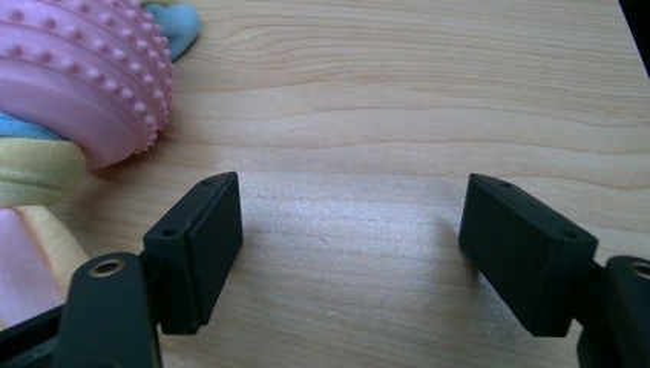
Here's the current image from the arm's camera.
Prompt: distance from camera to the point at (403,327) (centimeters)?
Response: 9.1 cm or so.

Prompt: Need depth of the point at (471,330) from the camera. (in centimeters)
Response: Approximately 9.0 cm.

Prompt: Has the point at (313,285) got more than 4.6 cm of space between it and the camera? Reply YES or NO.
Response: YES

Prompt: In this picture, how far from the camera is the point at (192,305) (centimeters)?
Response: The point at (192,305) sits about 6.2 cm away.

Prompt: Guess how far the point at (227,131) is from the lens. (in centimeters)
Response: Roughly 12.2 cm.

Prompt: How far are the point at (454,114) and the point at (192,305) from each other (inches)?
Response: I'd say 4.3 in.

